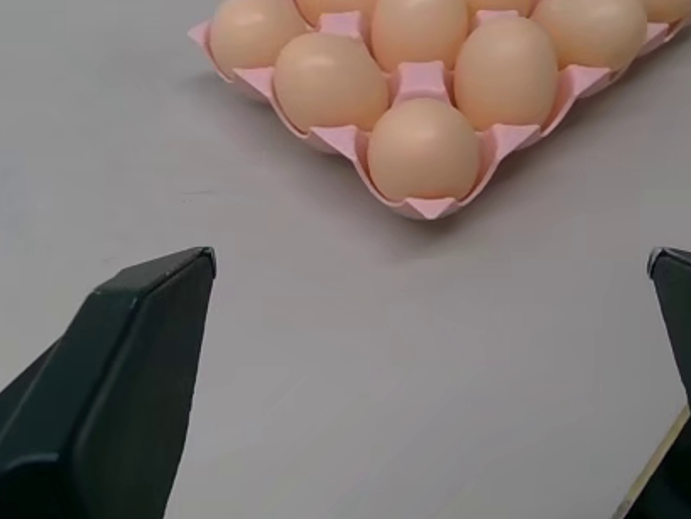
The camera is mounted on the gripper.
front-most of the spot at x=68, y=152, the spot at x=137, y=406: the spot at x=137, y=406
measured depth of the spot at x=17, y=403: 6.5 cm
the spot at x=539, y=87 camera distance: 23.1 cm
